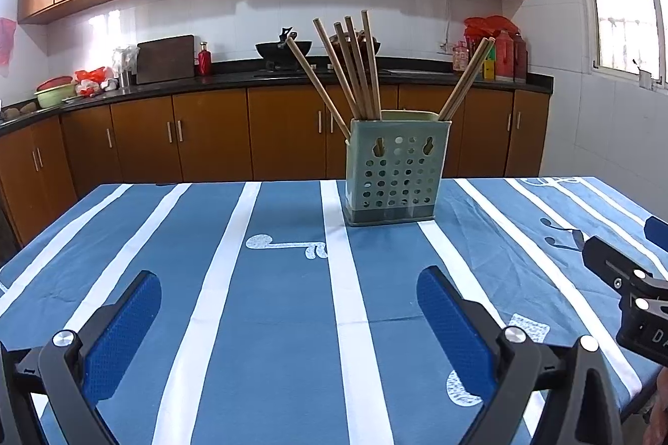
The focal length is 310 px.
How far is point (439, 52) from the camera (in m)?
1.88
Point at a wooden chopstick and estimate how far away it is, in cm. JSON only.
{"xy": [314, 77], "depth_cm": 32.5}
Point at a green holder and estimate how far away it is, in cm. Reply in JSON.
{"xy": [394, 156], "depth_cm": 36.6}
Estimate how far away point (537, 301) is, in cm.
22.7
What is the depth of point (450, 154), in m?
1.58
